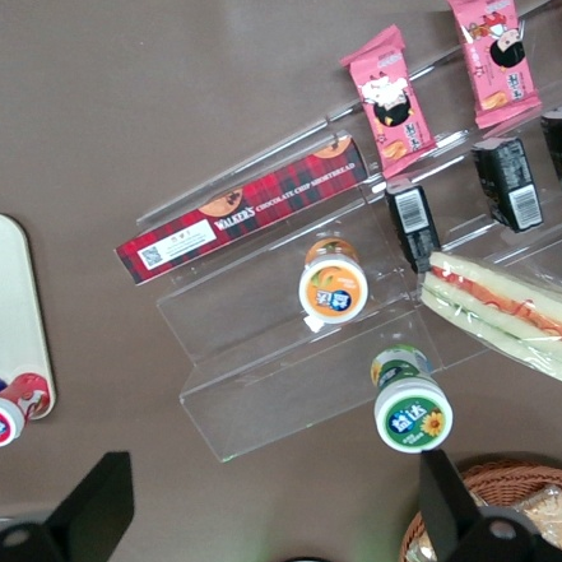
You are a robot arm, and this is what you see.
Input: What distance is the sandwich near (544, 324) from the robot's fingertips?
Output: 24.8 centimeters
